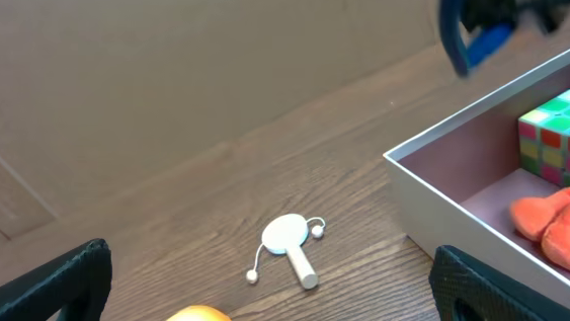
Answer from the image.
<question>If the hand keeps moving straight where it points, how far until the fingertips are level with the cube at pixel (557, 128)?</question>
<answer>15.6 centimeters</answer>
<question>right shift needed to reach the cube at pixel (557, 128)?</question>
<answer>yes</answer>
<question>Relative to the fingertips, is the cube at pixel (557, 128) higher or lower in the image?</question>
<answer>higher</answer>
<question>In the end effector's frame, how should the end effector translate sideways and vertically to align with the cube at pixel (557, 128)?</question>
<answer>right by 21.6 centimeters, then down by 2.9 centimeters</answer>
